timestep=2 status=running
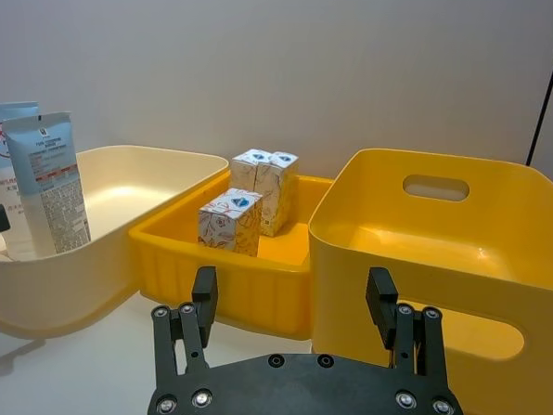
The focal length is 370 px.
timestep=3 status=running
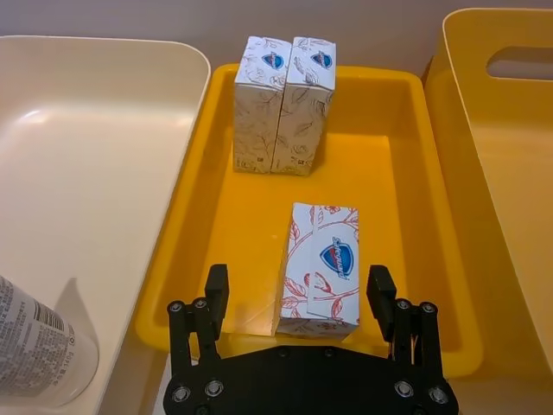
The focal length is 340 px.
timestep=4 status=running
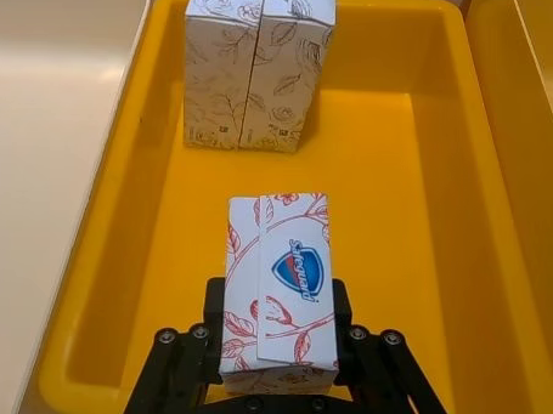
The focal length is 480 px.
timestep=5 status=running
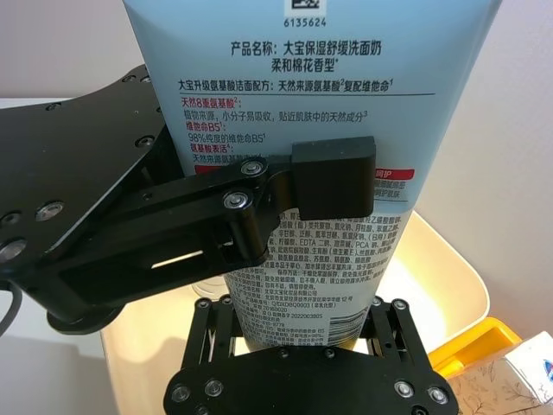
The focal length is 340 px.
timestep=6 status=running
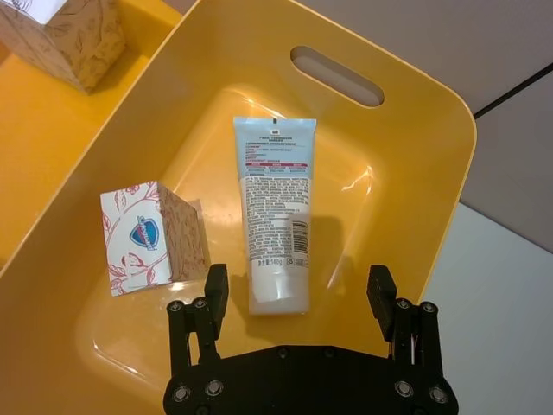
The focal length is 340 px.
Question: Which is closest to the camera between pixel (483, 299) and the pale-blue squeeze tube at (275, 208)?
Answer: the pale-blue squeeze tube at (275, 208)

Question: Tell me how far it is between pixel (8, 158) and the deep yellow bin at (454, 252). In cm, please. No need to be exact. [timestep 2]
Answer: 54 cm

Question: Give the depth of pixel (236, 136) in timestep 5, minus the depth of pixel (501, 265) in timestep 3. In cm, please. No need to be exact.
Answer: -8 cm

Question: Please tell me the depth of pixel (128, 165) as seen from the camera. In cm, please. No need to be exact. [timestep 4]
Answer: 22 cm

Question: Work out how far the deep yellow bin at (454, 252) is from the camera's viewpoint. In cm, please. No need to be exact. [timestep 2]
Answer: 47 cm

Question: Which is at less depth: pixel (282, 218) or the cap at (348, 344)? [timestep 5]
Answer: pixel (282, 218)

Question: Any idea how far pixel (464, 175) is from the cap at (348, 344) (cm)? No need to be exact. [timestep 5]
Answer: 29 cm

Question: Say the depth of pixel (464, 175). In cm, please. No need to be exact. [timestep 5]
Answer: 35 cm

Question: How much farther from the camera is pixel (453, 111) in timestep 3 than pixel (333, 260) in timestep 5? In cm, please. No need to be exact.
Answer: 12 cm

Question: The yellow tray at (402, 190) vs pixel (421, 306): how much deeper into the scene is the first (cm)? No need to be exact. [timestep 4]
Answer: 4 cm

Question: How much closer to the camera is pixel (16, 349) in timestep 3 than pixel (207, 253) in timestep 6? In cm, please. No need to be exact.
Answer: 13 cm

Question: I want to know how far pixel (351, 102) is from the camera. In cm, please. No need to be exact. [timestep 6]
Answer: 28 cm

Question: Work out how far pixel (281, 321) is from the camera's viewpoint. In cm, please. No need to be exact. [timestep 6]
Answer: 30 cm

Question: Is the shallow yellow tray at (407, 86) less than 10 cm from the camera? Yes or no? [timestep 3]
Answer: no

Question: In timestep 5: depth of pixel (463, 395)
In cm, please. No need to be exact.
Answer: 29 cm

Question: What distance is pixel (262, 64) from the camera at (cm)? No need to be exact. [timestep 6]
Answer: 28 cm

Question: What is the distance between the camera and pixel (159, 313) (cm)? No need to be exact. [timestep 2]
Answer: 14 cm

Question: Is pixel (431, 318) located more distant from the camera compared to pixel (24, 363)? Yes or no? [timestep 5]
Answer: yes

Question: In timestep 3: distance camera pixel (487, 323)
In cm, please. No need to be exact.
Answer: 17 cm

